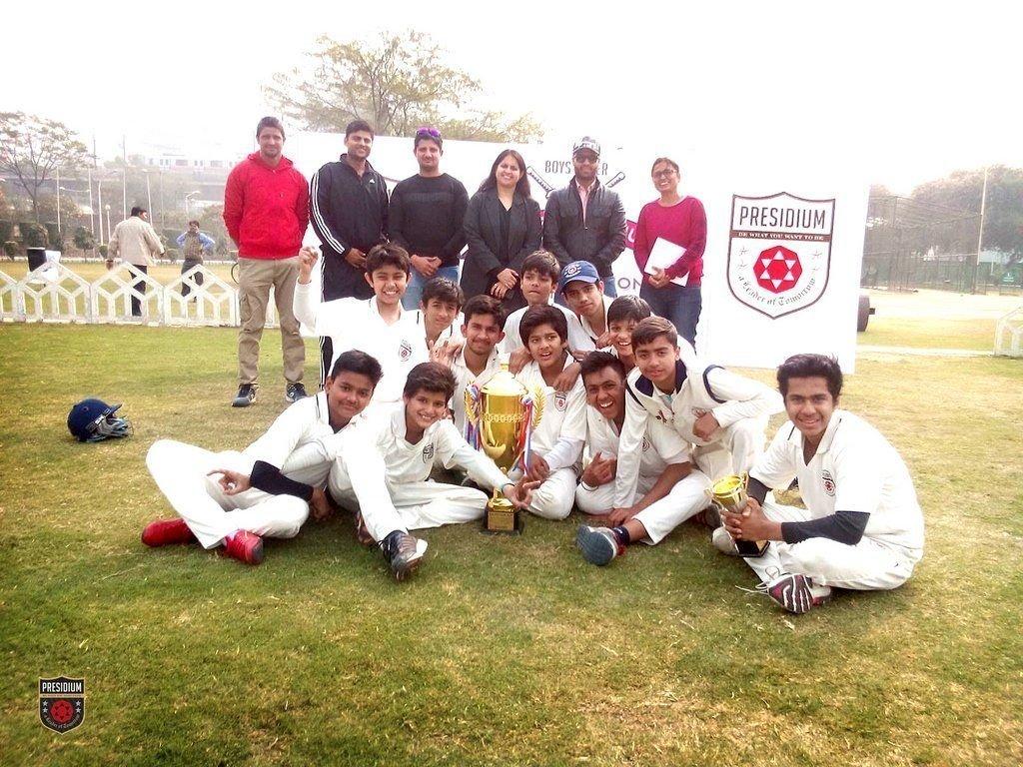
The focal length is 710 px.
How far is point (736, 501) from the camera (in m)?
2.641
